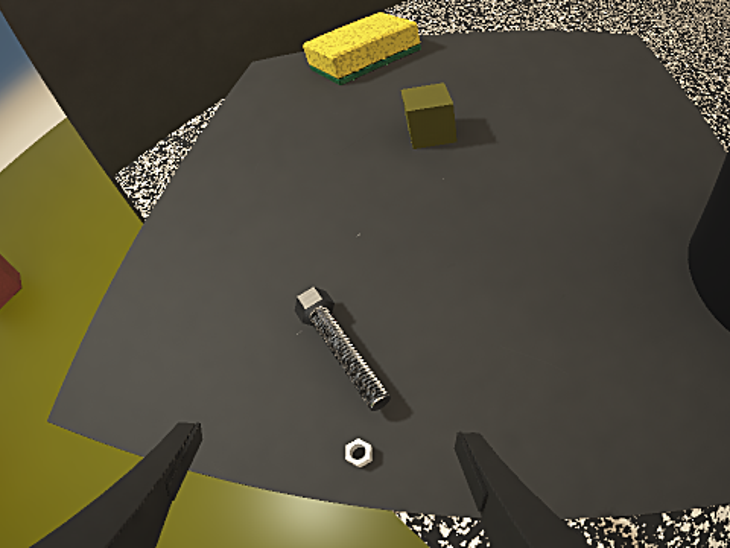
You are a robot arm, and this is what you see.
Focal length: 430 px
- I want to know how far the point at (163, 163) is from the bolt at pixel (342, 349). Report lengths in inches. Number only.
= 10.5
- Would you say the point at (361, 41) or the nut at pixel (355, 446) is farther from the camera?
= point at (361, 41)
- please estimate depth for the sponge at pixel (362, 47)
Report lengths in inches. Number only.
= 13.4
